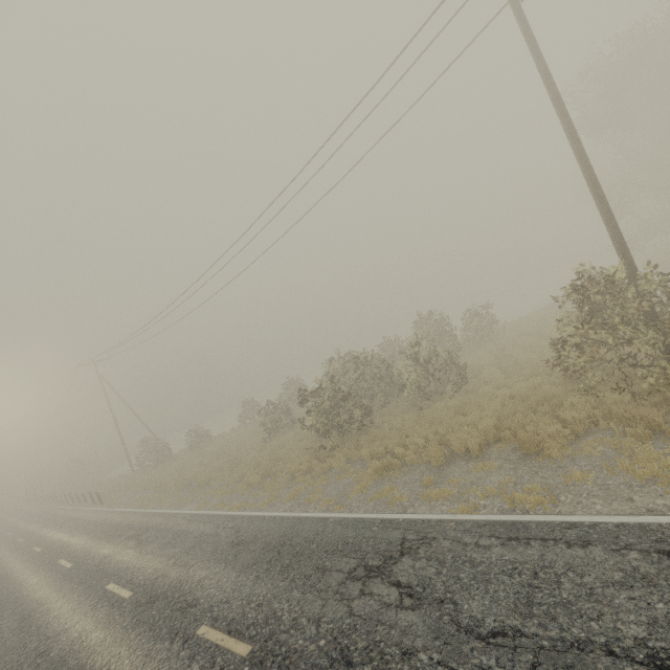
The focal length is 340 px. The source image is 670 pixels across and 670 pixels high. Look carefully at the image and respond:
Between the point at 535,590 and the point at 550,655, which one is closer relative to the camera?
the point at 550,655

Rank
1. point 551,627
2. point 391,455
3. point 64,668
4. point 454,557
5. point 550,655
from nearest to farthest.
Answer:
point 550,655 < point 551,627 < point 454,557 < point 64,668 < point 391,455

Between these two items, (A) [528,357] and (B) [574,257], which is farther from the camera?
(B) [574,257]

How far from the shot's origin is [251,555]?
28.6 ft

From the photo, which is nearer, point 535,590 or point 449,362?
point 535,590

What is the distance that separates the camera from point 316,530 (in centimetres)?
865

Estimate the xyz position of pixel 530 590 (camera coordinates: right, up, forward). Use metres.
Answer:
(2.73, -3.58, 4.69)

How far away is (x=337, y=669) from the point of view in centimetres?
472

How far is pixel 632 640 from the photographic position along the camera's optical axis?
12.0ft

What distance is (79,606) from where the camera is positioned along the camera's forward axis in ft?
32.7

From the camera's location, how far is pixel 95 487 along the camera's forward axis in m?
32.9

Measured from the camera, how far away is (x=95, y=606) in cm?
952

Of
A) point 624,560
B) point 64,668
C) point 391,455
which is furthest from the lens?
point 391,455

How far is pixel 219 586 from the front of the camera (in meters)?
7.91

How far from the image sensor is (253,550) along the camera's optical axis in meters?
8.93

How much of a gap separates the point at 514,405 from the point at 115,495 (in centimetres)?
2973

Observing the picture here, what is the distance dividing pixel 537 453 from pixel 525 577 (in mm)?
3945

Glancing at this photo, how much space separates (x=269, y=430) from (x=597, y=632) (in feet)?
63.0

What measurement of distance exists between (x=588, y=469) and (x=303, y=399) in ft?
33.3

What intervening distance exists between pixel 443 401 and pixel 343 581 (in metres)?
9.24

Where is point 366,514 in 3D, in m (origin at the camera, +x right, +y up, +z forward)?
(0.81, -4.53, 8.45)
